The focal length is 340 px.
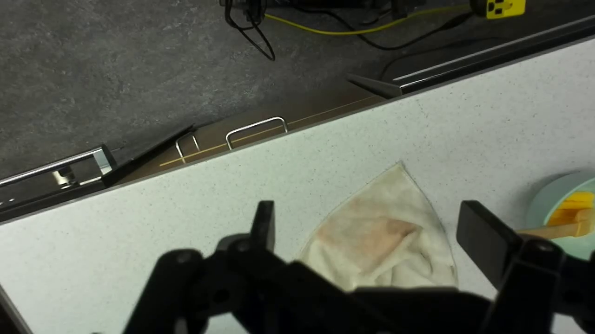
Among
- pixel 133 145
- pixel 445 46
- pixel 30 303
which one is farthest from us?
pixel 133 145

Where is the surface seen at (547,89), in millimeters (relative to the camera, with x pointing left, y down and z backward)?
(-318, -101, -436)

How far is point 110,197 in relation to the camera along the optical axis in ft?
1.645

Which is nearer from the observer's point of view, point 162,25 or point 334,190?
point 334,190

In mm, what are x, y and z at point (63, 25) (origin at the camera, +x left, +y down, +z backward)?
(829, -503, -1206)

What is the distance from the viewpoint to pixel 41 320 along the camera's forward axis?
1.902 ft

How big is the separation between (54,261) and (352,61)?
1021mm

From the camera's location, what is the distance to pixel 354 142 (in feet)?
1.525

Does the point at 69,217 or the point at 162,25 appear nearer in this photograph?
the point at 69,217

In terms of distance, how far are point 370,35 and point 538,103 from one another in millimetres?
785

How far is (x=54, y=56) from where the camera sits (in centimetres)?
124.1

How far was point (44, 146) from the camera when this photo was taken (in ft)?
4.435

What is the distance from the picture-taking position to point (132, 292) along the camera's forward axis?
0.553 m

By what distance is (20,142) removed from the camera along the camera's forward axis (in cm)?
134.7

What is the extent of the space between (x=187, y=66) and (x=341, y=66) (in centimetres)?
56.3

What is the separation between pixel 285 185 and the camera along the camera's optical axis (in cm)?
48.7

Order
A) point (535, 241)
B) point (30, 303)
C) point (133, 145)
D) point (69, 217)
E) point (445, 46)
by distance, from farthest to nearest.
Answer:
point (133, 145), point (445, 46), point (30, 303), point (69, 217), point (535, 241)

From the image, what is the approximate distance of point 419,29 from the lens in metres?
1.127

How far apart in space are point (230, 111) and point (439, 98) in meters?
0.972

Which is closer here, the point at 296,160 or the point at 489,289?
the point at 296,160

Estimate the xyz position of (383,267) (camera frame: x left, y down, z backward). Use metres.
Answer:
(-0.120, 0.142, -0.484)

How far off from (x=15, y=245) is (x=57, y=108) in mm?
971

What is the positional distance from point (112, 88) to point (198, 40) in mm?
379
